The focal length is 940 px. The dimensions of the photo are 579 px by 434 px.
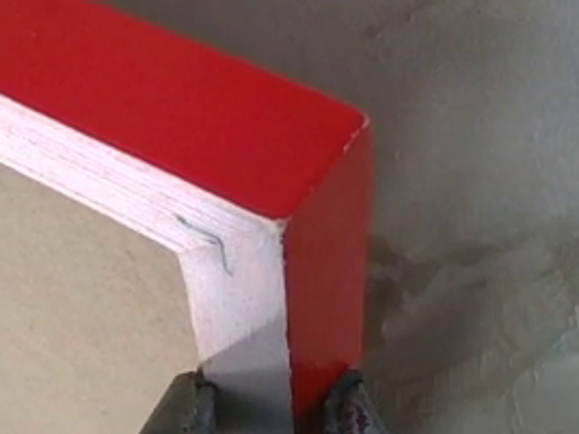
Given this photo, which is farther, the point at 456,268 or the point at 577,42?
the point at 456,268

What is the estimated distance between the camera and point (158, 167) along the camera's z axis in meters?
0.105

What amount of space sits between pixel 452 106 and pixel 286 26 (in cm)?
4.3

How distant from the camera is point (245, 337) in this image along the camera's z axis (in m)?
0.119

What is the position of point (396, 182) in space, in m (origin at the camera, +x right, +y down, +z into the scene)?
(0.025, -0.008, 0.226)

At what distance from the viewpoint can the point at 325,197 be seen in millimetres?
108

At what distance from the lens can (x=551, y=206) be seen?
0.206 metres

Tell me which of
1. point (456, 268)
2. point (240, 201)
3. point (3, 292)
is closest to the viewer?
point (240, 201)

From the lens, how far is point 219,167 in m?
0.105

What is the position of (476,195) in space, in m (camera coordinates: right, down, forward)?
(0.043, -0.005, 0.216)

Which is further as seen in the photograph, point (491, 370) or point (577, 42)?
point (491, 370)

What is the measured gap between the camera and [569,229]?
0.207m

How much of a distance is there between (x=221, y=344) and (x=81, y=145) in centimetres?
3.2

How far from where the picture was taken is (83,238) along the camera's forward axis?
0.141 metres

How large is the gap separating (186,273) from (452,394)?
0.511 feet

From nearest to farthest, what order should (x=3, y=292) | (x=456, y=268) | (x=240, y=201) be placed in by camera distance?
(x=240, y=201) → (x=3, y=292) → (x=456, y=268)

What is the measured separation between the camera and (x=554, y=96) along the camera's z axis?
0.629 feet

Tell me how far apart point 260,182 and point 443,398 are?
16.9cm

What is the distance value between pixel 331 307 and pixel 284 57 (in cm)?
11.3

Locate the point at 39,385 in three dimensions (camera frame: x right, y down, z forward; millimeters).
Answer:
(-54, 37, 203)

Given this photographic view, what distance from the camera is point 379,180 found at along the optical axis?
0.228 m

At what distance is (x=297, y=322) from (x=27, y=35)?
0.050 meters
